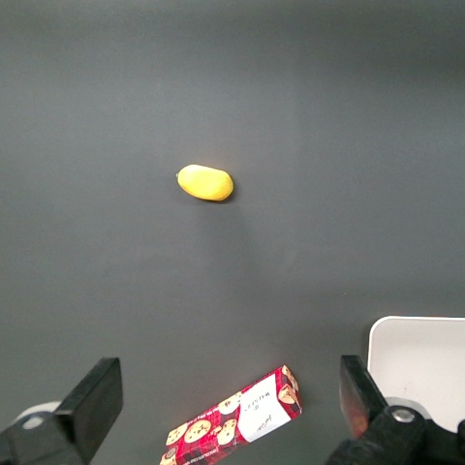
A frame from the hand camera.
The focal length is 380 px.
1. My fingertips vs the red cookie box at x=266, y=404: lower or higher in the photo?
higher
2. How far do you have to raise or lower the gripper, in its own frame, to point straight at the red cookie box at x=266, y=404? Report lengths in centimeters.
26.0 down
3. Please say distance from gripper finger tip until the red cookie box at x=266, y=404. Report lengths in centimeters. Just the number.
44.4
